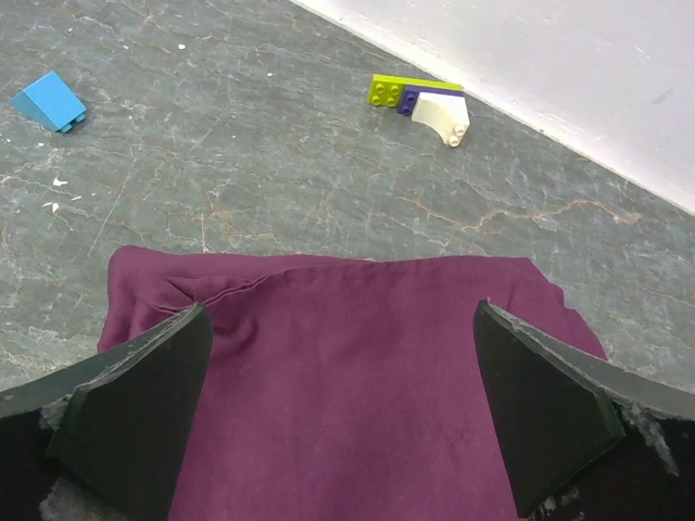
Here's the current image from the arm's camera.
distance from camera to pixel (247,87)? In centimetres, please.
48.3 cm

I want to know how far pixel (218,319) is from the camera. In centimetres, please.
27.8 cm

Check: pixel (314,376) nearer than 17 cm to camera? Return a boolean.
false

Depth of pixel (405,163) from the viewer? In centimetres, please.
47.0 cm

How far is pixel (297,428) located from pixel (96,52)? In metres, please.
0.428 m

